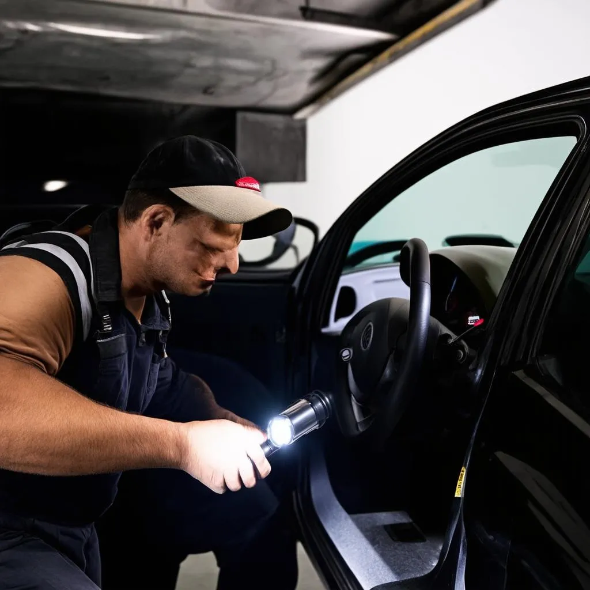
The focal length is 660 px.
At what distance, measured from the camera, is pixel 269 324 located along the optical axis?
1780 millimetres

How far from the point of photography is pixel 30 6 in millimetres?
2424

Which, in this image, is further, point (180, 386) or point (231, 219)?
point (180, 386)

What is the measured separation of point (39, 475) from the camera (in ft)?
3.69

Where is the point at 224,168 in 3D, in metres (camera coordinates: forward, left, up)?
(1.19, 0.13, 0.23)

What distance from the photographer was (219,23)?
2654 mm

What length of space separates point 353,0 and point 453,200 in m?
1.10

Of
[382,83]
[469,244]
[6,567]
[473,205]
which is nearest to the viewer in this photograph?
[6,567]

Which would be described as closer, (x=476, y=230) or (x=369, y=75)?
(x=476, y=230)

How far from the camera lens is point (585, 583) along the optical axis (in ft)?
2.12

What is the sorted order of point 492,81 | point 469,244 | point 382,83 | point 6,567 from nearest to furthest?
point 6,567, point 469,244, point 492,81, point 382,83

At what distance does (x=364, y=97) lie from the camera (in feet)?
8.09

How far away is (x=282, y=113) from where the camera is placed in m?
2.79

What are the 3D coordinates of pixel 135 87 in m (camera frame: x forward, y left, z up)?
(3.04, 0.74, 0.96)

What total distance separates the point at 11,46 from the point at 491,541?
2.63 meters

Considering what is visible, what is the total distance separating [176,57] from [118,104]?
331 mm

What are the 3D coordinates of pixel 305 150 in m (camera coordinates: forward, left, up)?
(2.73, -0.04, 0.60)

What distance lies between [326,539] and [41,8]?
211 cm

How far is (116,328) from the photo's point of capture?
3.76 feet

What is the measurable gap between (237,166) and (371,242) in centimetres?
76

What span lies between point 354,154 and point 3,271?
1.66 metres

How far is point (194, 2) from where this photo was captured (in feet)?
8.32

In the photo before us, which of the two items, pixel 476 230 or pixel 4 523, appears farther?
pixel 476 230
